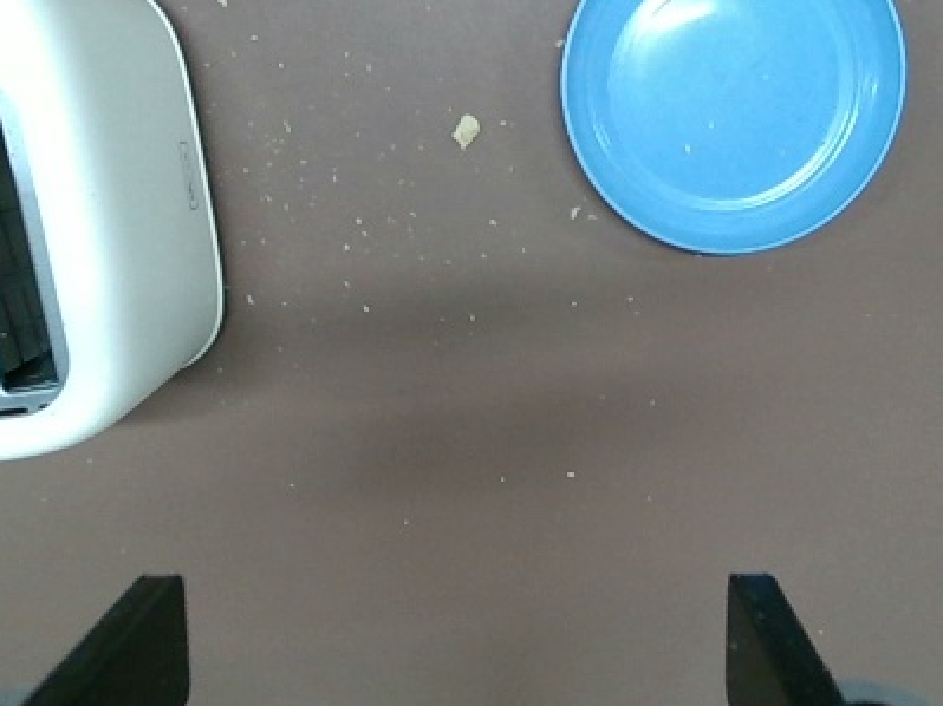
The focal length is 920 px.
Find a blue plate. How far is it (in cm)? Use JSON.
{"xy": [733, 50], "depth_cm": 53.3}
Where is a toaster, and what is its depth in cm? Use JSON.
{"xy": [29, 79], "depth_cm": 37.4}
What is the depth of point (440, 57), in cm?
53.6
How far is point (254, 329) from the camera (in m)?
0.560
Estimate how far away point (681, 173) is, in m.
0.544
